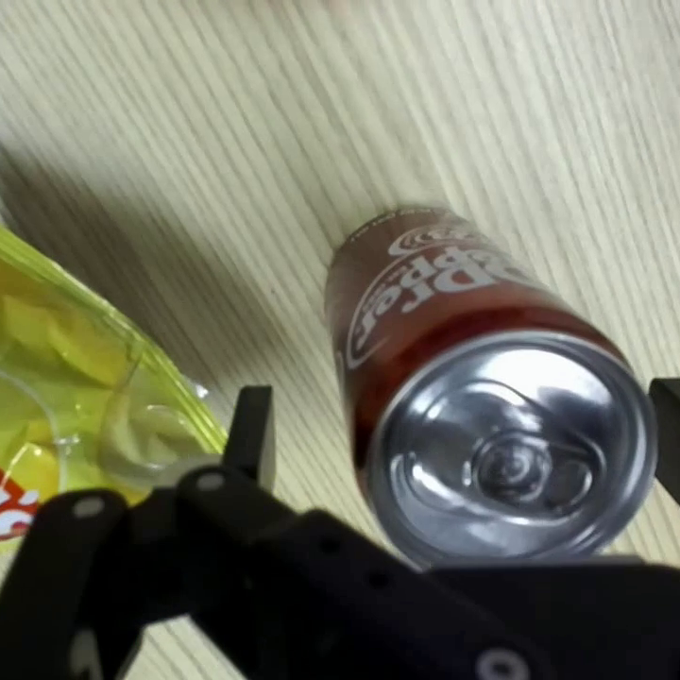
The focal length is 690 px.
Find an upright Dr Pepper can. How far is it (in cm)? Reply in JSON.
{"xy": [490, 378], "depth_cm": 12.2}
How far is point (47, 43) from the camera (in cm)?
18.9
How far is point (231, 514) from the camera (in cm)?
10.2
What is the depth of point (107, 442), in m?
0.17
